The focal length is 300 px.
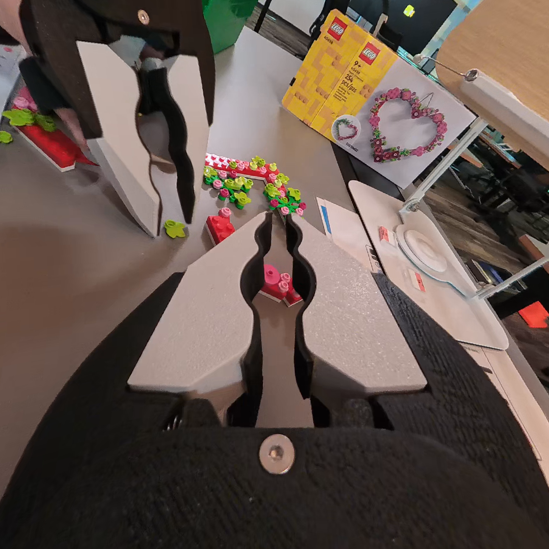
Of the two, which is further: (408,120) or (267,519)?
(408,120)

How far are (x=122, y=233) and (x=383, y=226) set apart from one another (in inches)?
11.27

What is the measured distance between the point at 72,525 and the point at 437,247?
0.428 meters

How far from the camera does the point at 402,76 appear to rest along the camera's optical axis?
0.380 meters

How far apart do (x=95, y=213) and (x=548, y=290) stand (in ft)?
5.572

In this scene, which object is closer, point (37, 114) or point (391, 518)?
point (391, 518)

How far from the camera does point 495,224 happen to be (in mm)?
3809

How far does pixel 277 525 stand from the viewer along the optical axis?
0.047 metres

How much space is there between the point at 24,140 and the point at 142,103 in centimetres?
7.6

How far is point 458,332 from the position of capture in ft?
0.978

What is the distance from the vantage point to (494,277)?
1733 mm

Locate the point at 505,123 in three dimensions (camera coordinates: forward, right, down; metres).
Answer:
(0.266, 0.216, -0.144)

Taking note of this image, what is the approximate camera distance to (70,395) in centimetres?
6.7

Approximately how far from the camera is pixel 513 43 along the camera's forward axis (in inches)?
10.51

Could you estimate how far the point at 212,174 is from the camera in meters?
0.251

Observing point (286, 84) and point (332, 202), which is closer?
point (332, 202)

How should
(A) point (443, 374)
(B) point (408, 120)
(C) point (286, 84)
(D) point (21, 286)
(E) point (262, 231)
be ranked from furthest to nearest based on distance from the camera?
(C) point (286, 84), (B) point (408, 120), (D) point (21, 286), (E) point (262, 231), (A) point (443, 374)

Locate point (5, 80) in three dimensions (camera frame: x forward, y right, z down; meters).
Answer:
(0.204, -0.190, -0.140)

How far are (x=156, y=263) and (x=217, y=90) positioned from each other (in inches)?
11.73

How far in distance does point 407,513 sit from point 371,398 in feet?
0.066

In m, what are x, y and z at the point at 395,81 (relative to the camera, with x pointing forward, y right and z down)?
(0.386, 0.167, -0.268)

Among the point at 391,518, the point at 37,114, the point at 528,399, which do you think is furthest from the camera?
the point at 528,399

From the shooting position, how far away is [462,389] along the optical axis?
6.6 centimetres
